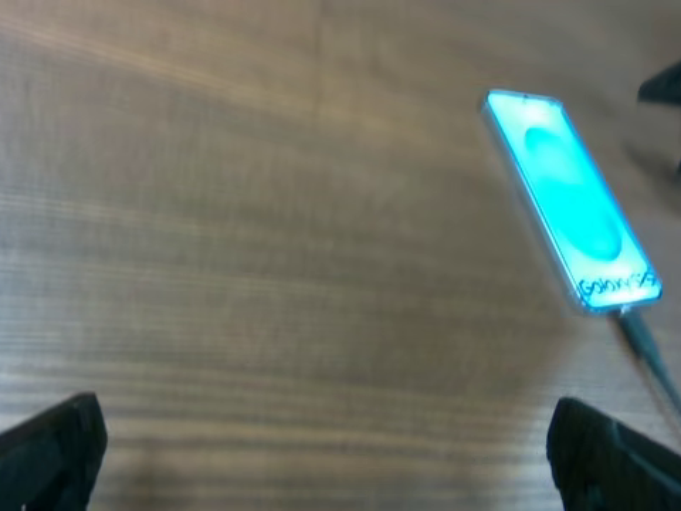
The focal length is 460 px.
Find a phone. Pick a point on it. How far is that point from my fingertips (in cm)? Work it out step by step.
Where the fingertips would meet: pixel (329, 419), depth ~ 9.5 cm
Phone: pixel (609, 274), depth ~ 24.9 cm
Ahead = object depth - fingertip depth = 24.9 - 9.5 = 15.4 cm
Right of the fingertips ~ 15.1 cm
Down from the fingertips ~ -2.4 cm
Total distance = sqrt(ahead**2 + right**2 + down**2) = sqrt(15.4**2 + 15.1**2 + (-2.4)**2) = 21.7 cm
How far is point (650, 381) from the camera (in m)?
0.23
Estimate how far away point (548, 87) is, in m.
0.34
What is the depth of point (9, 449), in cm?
7.4
